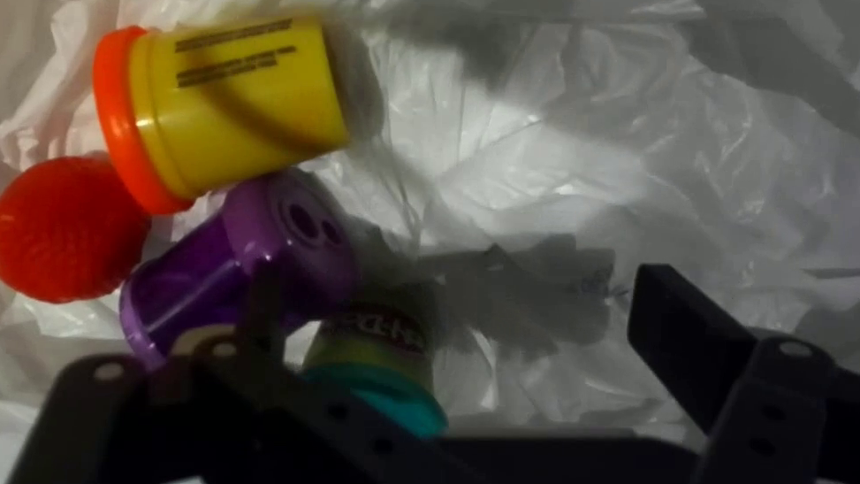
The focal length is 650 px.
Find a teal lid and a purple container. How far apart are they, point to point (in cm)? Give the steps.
Teal lid: pixel (376, 384), depth ~ 16.6 cm
Purple container: pixel (275, 225), depth ~ 17.0 cm
Difference in the image plane ~ 4.8 cm
Depth difference = 17.0 - 16.6 = 0.4 cm
Distance = sqrt(difference in the image plane**2 + depth difference**2) = sqrt(4.8**2 + 0.4**2) = 4.8 cm
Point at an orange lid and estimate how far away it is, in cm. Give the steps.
Location: (161, 203)
Opposite edges: (112, 32), (160, 214)
Apparent size = sqrt((160 - 112)**2 + (214 - 32)**2) = 188 px
Physical size ~ 4.7 cm
Depth = focal length * physical size / apparent size = 650 * 4.7 / 188 = 16.2 cm
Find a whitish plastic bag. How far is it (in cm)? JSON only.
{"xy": [608, 30], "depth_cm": 16.6}
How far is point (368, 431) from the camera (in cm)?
8.8
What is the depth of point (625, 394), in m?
0.211
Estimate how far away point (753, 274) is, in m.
0.189
